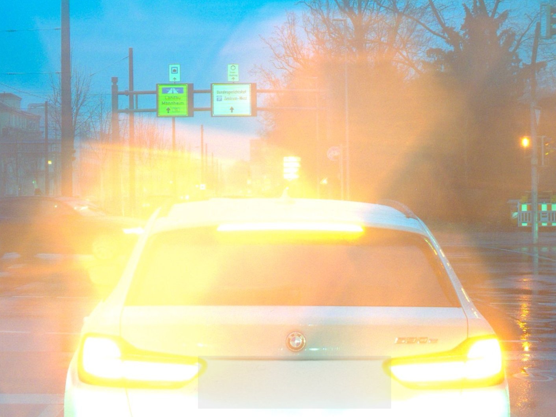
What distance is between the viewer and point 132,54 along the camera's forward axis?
6877 centimetres

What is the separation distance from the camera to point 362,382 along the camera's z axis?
4.91m

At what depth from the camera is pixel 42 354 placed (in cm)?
490

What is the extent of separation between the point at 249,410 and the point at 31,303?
88 cm

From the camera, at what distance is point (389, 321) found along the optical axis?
4.95m

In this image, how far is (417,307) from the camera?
16.3ft

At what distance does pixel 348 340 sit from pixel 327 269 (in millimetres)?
269

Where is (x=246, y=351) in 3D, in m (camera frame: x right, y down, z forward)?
(-0.11, 0.51, 4.90)

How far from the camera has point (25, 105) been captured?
4880 centimetres

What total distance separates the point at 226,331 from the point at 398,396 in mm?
669

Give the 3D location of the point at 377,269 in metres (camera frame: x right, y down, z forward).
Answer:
(0.36, 0.22, 4.95)

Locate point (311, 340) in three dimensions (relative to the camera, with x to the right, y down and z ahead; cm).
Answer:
(12, 47, 490)

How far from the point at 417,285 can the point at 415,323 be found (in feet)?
0.45

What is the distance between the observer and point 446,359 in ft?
16.2

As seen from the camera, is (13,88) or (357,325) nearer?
(357,325)

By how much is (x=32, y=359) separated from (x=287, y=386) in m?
0.92

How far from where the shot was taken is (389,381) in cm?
493

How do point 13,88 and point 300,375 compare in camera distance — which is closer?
point 300,375

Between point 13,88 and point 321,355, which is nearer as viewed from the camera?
point 321,355

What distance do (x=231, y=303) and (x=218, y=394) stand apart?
0.33m

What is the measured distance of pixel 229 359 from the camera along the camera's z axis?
4910mm
